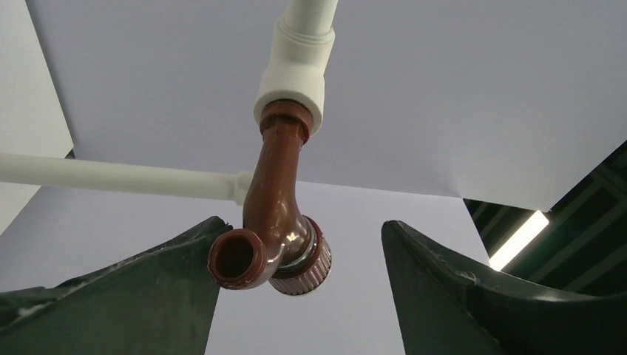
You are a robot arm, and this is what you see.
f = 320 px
the red-brown faucet depth from viewpoint ... 12.5 centimeters
end effector lateral offset to the red-brown faucet ... left by 1.1 centimeters
